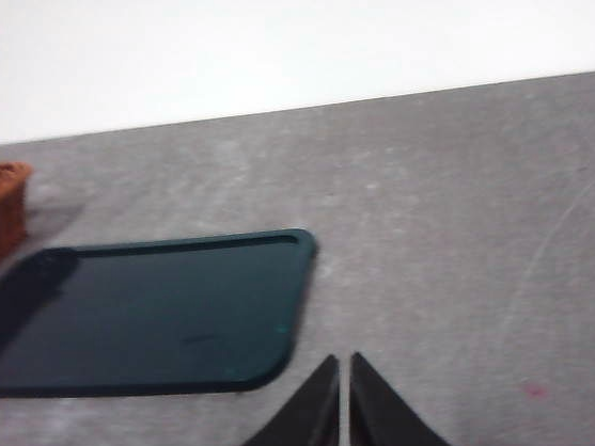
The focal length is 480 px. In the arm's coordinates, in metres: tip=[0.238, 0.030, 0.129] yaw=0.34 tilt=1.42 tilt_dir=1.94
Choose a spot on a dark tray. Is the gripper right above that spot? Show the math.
Dark tray: at (151, 319)
Going straight down, the gripper lands: below the image
Offset right in the image: about -0.159 m
Offset up in the image: about 0.181 m
Image right, in the arm's axes = (cos(yaw), sin(yaw)) = (cos(0.34), sin(0.34)) = (0.943, 0.333)
Image up, in the arm's axes = (-sin(yaw), cos(yaw)) = (-0.333, 0.943)
Move = offset right * image right + offset up * image up = -0.159 * (0.943, 0.333) + 0.181 * (-0.333, 0.943) = (-0.210, 0.118) m
New position = tip + move = (0.238, 0.030) + (-0.210, 0.118) = (0.028, 0.148) m
Distance to move = sqrt((-0.210)^2 + 0.118^2) = 0.241 m
Lined up (within 0.02 m)? 0.241 >= 0.02, so no
